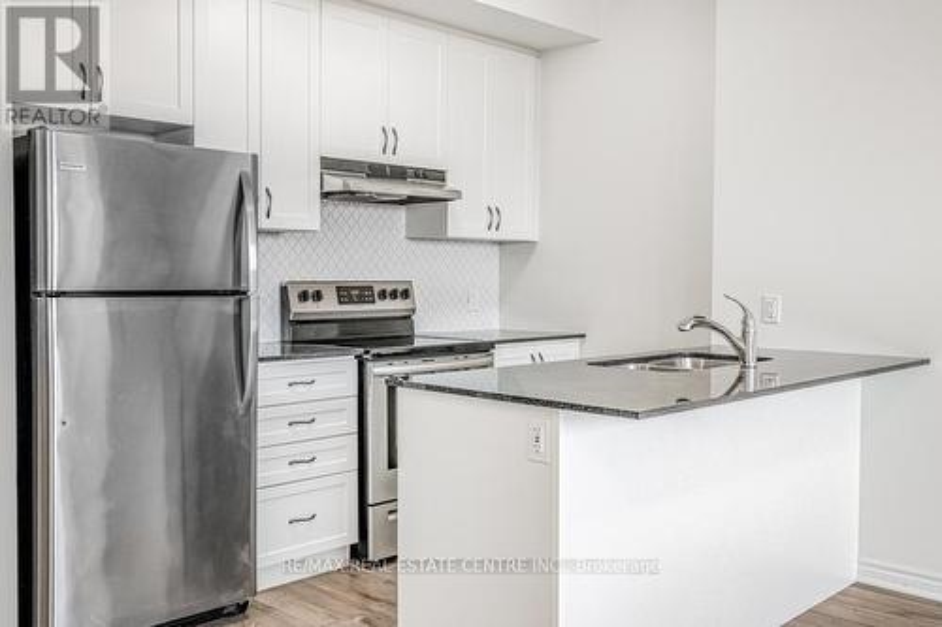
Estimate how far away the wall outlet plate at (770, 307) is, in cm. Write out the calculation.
Edges: (771, 294), (771, 324)
Physical size ≈ 12.4 cm
Size in the image = 324 − 294 = 30 px
Focal length ≈ 890 px
Depth = focal length × physical size / size in the image = 890 × 12.4 / 30 = 367.9 cm
